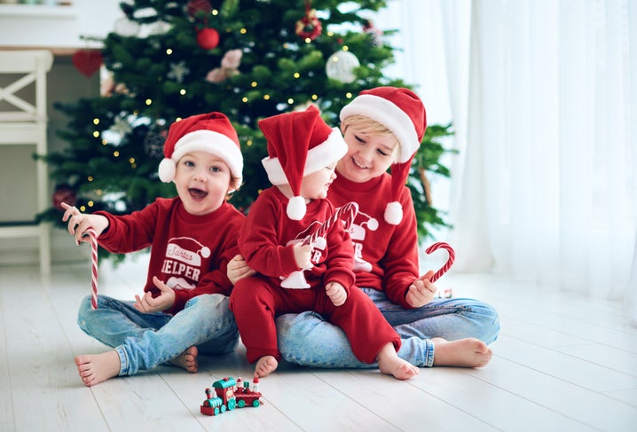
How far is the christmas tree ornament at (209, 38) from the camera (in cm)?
302.0
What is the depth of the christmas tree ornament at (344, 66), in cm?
290.2
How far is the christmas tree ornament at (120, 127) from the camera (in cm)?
323.6
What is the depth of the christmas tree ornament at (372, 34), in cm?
324.2
